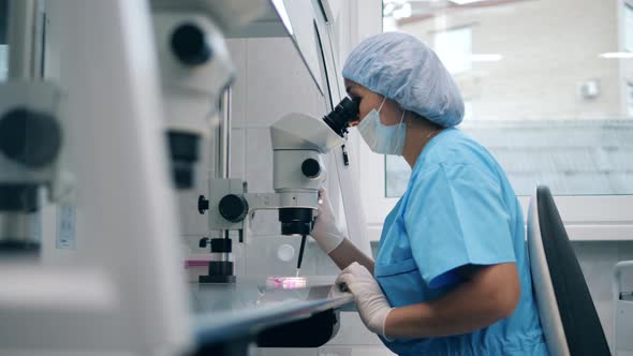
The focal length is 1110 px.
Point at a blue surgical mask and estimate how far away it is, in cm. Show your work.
Pixel: (382, 133)
Opposite edges: (363, 118), (401, 148)
Span in pixels = √((401 - 363)² + (148 - 118)²) = 48 px
True span ≈ 10.7 cm
Distance from the camera = focal length · true span / span in pixels = 1110 · 10.7 / 48 = 247.4 cm
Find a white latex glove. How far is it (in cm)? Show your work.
Pixel: (366, 297)
Opposite edges: (349, 266), (389, 340)
Span in pixels = √((389 - 349)² + (340 - 266)²) = 84 px
True span ≈ 17.2 cm
Distance from the camera = focal length · true span / span in pixels = 1110 · 17.2 / 84 = 227.3 cm
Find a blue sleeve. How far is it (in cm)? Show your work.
Pixel: (456, 222)
Opposite edges: (454, 282), (458, 164)
Span in pixels = √((458 - 454)² + (282 - 164)²) = 118 px
True span ≈ 22.4 cm
Distance from the camera = focal length · true span / span in pixels = 1110 · 22.4 / 118 = 210.7 cm
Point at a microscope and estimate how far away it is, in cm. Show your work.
Pixel: (286, 186)
Opposite edges: (199, 280), (353, 102)
Span in pixels = √((353 - 199)² + (280 - 102)²) = 235 px
True span ≈ 49.7 cm
Distance from the camera = focal length · true span / span in pixels = 1110 · 49.7 / 235 = 234.8 cm
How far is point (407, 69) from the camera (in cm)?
233.3
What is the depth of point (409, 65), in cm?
233.7
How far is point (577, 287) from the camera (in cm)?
215.6
